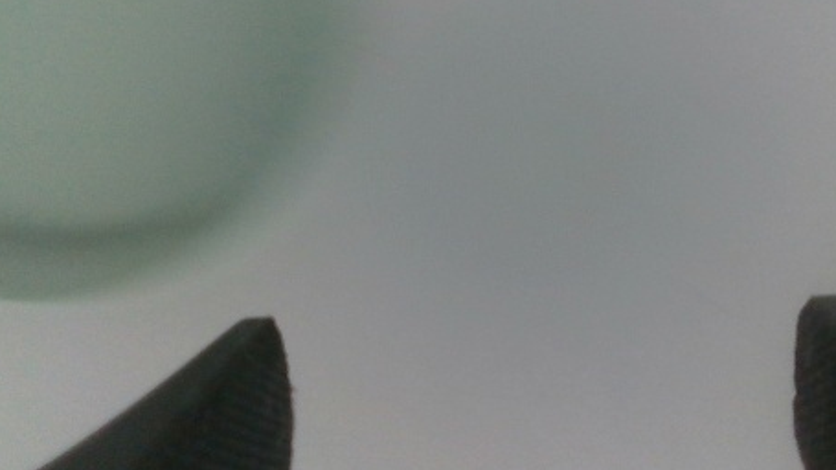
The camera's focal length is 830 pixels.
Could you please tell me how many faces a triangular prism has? Five faces
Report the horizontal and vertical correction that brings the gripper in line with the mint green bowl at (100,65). Roughly 136 mm left and 6 mm up.
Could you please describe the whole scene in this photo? A blurry, pale green object with a rounded edge sits in the upper left on a plain, light grey surface. Two dark, ridged gripper fingers reach in from the bottom left and the lower right edge. The rest of the surface looks empty.
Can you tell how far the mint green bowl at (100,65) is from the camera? Approximately 262 mm.
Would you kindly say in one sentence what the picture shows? The picture shows a close, blurry view of a light grey surface with part of a rounded, pale green object and two dark gripper fingertips.
